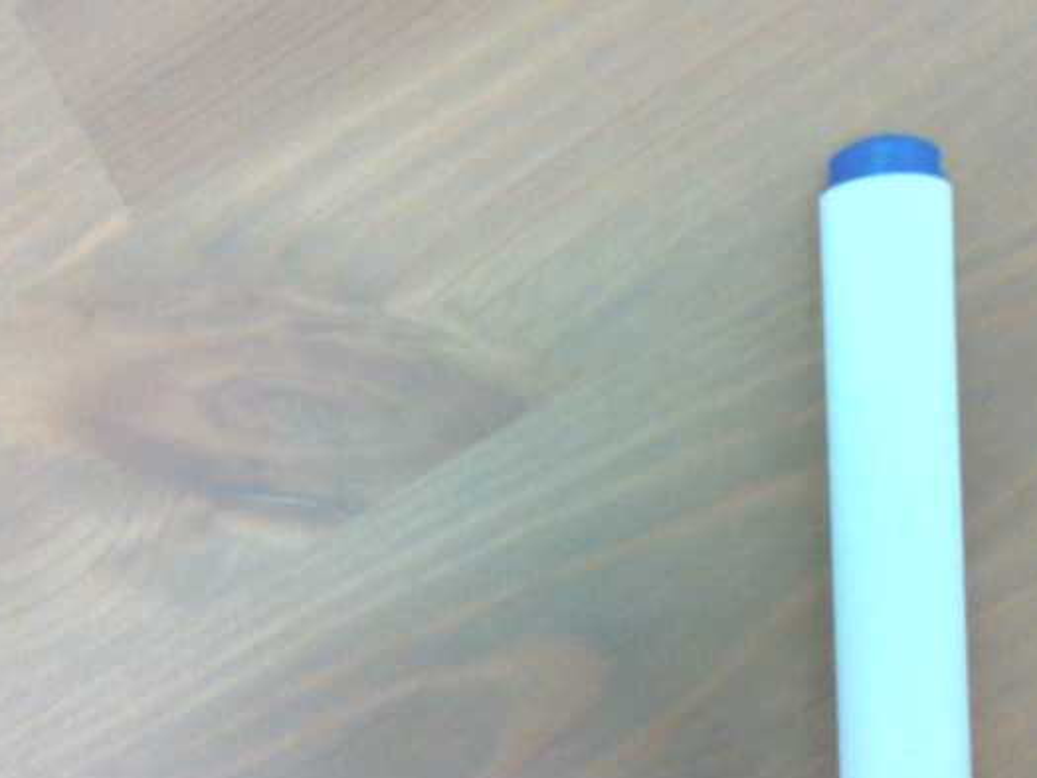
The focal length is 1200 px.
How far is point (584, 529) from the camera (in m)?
0.147
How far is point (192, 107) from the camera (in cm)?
15.2
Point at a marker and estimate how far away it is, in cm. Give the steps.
Pixel: (887, 258)
Edge pixels: (831, 545), (961, 541)
Size in pixels = sqrt((961 - 831)^2 + (545 - 541)^2) = 130 px
True size: about 1.4 cm
Depth = focal length * true size / size in pixels = 1200 * 1.4 / 130 = 12.9 cm
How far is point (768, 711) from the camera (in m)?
0.146
